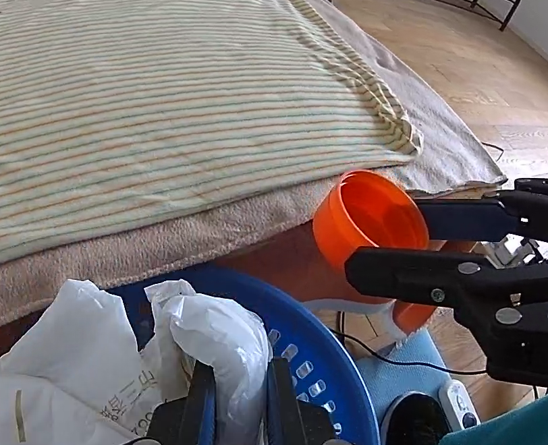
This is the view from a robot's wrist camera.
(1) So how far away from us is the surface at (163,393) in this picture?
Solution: 4.5 inches
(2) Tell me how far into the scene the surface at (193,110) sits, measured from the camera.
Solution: 11.8 inches
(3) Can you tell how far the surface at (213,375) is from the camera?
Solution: 4.0 inches
